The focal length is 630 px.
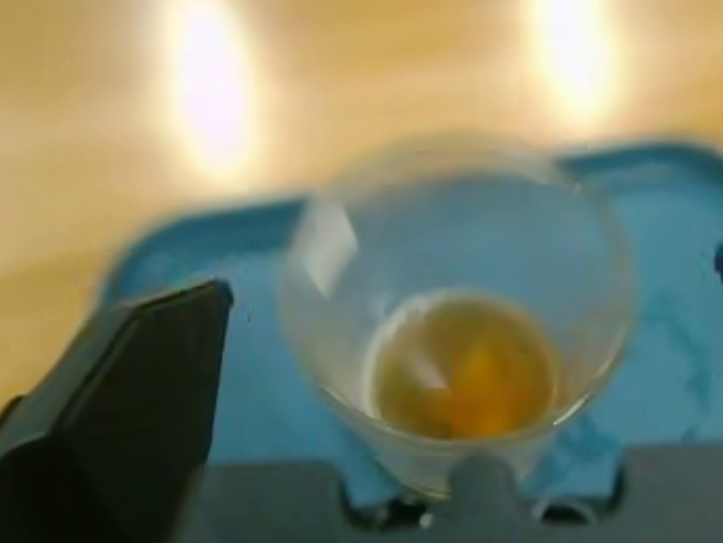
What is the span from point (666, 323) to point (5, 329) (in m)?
0.230

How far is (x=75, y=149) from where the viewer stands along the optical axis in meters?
0.273

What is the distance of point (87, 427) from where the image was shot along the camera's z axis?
0.081 m

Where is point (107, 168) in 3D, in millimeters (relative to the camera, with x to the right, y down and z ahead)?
(-96, -39, 267)

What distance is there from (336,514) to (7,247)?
240mm

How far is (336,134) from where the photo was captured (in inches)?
10.33

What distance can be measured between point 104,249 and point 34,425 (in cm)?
18.2

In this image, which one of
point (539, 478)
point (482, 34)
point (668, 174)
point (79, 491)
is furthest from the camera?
point (482, 34)

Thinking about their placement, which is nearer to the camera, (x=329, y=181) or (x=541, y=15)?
(x=329, y=181)

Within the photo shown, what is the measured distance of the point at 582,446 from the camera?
0.621 feet

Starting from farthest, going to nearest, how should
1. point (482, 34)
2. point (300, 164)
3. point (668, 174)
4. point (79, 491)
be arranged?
point (482, 34) > point (300, 164) > point (668, 174) > point (79, 491)

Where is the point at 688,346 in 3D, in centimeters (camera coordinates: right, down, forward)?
(11.0, 2.5, 19.9)

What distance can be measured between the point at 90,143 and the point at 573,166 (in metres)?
0.189

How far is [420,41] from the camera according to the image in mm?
280

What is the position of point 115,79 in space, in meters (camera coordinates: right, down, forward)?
(-0.099, -0.078, 0.288)

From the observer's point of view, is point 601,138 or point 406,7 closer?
point 601,138

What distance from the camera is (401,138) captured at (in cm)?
25.7

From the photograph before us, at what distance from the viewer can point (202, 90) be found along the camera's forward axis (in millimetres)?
280

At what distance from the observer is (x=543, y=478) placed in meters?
0.187

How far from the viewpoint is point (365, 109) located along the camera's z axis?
0.874 ft

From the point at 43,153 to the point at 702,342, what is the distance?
0.849 feet

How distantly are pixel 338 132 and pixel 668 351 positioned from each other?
0.501ft

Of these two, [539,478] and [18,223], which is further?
[18,223]
